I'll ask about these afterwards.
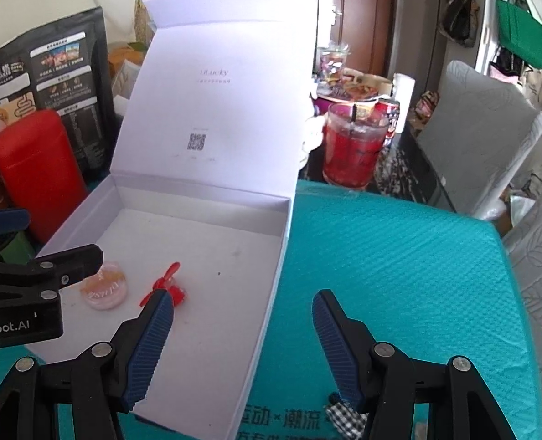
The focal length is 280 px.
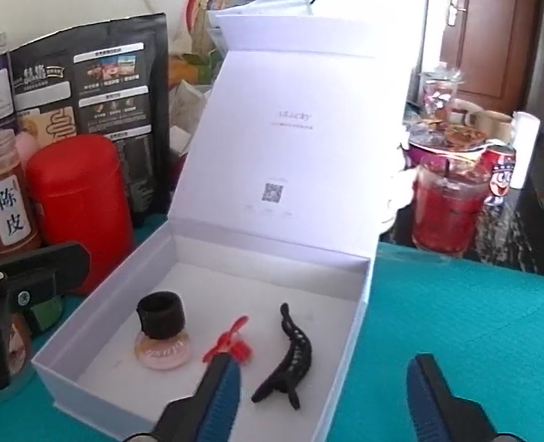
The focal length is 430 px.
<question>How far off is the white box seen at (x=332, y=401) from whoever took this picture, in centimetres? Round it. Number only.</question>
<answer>27</answer>
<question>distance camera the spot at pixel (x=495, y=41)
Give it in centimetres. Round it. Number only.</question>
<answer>325</answer>
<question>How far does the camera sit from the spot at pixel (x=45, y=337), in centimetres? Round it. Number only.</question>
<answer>38</answer>
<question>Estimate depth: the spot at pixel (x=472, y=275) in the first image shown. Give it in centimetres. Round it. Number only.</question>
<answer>27</answer>
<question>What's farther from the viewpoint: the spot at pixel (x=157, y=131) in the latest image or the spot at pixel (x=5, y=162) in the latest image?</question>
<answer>spot at pixel (x=157, y=131) in the latest image</answer>
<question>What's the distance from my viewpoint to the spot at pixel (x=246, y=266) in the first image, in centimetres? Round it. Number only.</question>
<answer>28</answer>
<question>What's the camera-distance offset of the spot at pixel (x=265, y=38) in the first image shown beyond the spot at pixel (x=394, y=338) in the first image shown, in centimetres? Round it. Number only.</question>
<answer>6</answer>
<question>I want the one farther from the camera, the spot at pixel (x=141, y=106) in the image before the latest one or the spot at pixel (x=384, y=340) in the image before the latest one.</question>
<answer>spot at pixel (x=141, y=106) in the image before the latest one</answer>
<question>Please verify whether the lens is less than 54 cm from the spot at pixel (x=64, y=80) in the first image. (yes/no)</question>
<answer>yes</answer>
